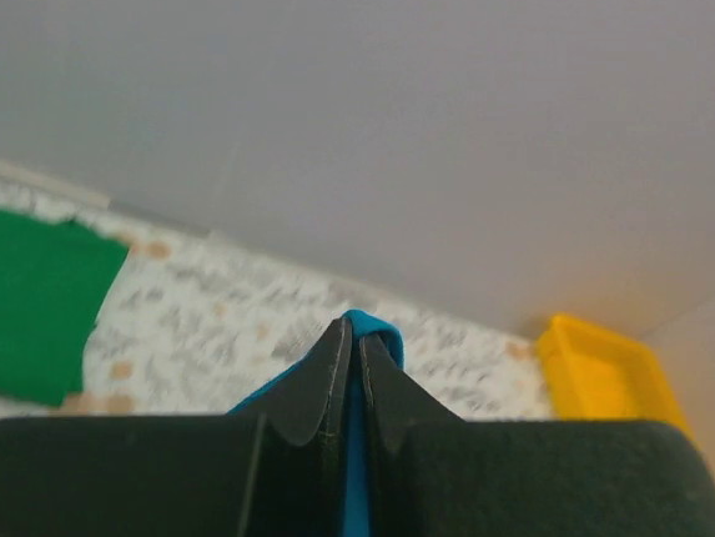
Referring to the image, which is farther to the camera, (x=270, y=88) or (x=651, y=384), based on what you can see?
(x=651, y=384)

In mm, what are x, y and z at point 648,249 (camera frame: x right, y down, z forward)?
(439, -29, 732)

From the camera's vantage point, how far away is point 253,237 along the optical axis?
0.676m

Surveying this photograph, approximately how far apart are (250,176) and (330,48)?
188 mm

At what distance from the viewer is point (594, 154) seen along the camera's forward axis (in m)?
0.598

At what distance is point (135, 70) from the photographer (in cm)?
49.5

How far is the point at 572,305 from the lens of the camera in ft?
2.735

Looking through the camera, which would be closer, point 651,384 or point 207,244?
point 207,244

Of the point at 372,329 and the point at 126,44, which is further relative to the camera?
the point at 126,44

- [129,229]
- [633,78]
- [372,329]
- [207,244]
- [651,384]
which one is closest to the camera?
[372,329]

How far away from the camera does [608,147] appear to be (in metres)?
0.593

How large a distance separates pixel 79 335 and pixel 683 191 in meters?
0.749

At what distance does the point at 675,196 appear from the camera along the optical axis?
657 mm

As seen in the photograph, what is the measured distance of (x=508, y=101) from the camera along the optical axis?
0.540m

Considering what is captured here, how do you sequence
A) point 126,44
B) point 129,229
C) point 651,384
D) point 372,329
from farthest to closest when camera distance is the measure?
point 651,384
point 129,229
point 126,44
point 372,329

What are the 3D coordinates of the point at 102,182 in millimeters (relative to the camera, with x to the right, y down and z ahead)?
(-312, -105, 597)

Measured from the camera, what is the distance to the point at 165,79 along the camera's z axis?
19.84 inches

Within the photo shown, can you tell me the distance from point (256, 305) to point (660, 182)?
548 millimetres

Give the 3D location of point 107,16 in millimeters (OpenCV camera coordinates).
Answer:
(-233, -235, 455)

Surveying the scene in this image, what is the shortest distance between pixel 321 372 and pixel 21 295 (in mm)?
488

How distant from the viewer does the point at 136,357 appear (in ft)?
1.654

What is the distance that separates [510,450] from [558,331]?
0.842 metres

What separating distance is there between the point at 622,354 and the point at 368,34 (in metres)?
0.741
